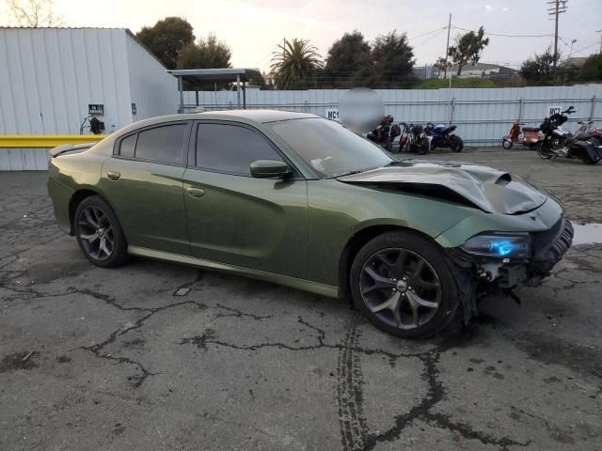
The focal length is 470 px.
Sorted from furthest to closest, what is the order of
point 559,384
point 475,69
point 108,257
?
point 475,69 → point 108,257 → point 559,384

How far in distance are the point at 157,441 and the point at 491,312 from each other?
8.42 ft

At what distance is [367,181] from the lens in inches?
131

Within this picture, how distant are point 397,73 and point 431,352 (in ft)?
150

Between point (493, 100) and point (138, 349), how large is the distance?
1814cm

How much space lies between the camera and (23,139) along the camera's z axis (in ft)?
36.4

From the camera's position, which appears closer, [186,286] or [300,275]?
[300,275]

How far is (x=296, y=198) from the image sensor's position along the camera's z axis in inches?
137

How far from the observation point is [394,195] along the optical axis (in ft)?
10.4

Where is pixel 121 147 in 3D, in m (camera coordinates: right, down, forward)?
(-1.76, -0.77, 4.65)

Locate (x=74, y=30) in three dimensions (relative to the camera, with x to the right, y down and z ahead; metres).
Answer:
(-5.16, -4.46, 10.79)

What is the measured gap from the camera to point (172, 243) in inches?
169

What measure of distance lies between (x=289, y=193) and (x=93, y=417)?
1914mm

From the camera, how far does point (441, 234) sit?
2.95m

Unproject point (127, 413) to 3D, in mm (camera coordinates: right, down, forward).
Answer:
(-941, 1023, 2562)

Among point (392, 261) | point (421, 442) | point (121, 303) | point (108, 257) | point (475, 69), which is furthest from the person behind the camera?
point (475, 69)

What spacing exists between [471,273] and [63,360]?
273 centimetres

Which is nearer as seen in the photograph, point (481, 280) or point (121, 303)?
point (481, 280)

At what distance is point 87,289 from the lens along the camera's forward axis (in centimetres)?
434

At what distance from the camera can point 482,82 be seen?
137 ft

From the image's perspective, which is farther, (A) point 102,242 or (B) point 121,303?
(A) point 102,242

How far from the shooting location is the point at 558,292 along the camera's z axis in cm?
399

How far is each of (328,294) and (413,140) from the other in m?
14.0
